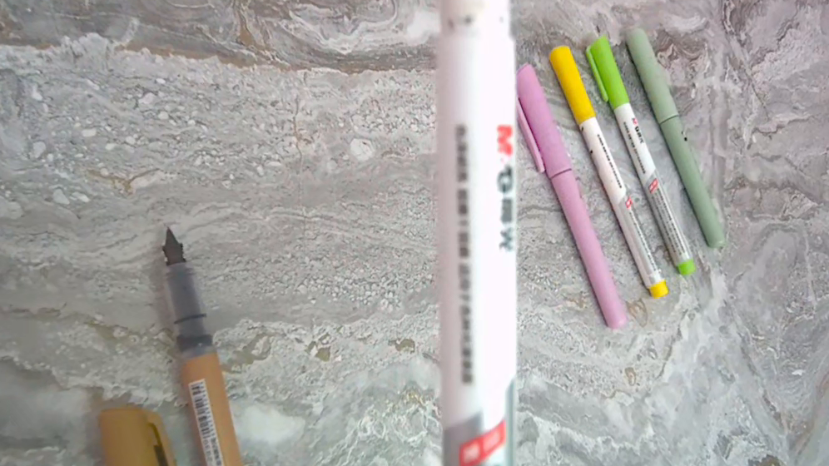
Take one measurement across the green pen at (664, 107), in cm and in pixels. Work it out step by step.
Physical size: about 13.9 cm
Edges: (633, 28), (720, 246)
Size in pixels = sqrt((720 - 633)^2 + (246 - 28)^2) = 235 px
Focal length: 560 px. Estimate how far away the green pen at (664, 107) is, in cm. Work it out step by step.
Depth = focal length * physical size / size in pixels = 560 * 13.9 / 235 = 33.1 cm
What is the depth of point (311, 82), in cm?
24.5
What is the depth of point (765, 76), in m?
0.44
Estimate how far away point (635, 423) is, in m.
0.29
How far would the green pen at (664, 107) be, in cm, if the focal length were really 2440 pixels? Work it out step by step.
Depth = focal length * physical size / size in pixels = 2440 * 13.9 / 235 = 144.3 cm
